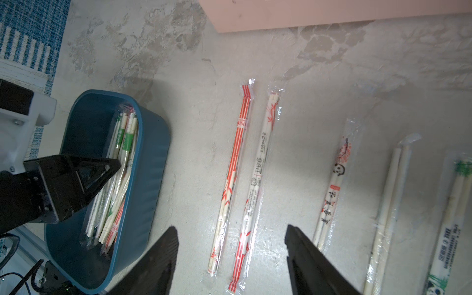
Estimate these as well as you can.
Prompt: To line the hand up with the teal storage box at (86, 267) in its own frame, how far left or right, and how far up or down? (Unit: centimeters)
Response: Move the gripper 21.3 centimeters left and 16.5 centimeters down.

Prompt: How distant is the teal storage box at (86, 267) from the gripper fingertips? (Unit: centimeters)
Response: 28.0 centimeters from the fingertips.

